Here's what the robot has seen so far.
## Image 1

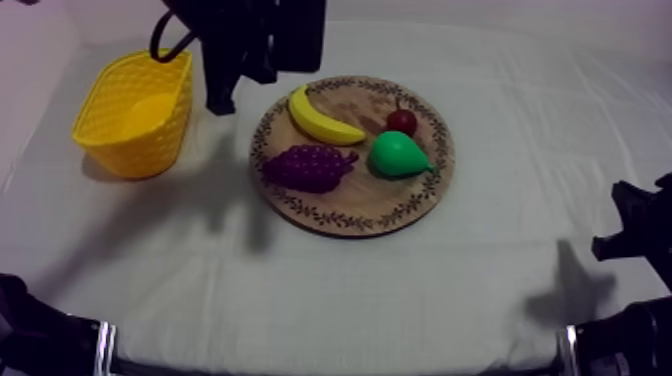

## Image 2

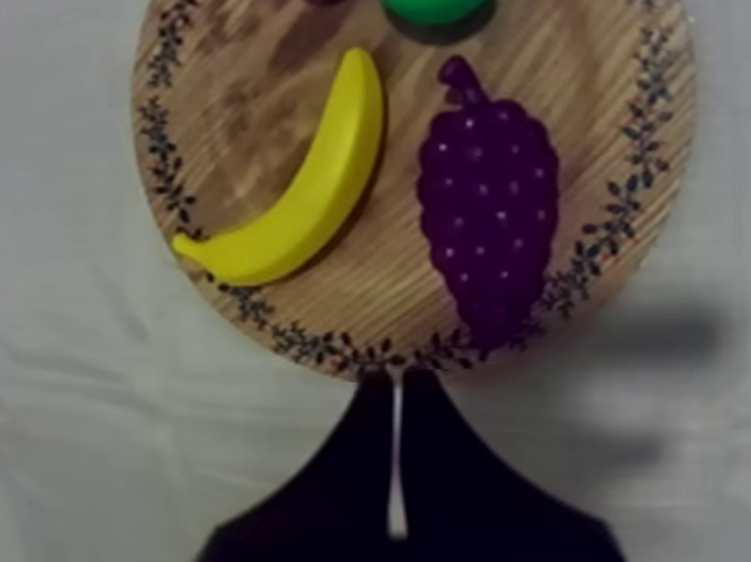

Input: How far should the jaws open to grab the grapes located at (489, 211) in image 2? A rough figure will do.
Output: approximately 64 mm
